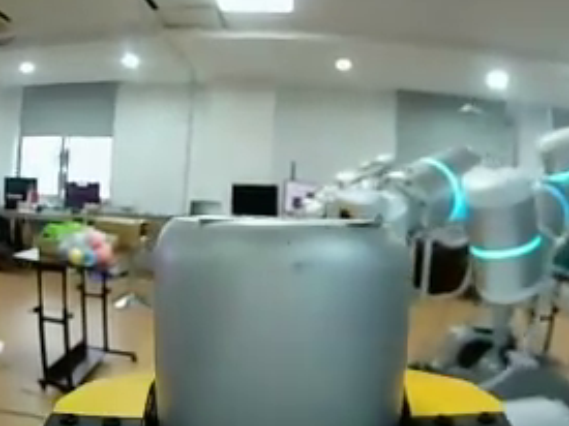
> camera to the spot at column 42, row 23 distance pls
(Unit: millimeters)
About 3380 mm
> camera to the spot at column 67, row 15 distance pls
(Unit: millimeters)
About 3271 mm
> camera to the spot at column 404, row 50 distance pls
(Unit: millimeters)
About 3913 mm
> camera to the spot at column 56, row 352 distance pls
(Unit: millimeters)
About 2428 mm
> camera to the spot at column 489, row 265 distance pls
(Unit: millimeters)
About 532 mm
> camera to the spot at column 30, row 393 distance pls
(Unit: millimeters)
About 1889 mm
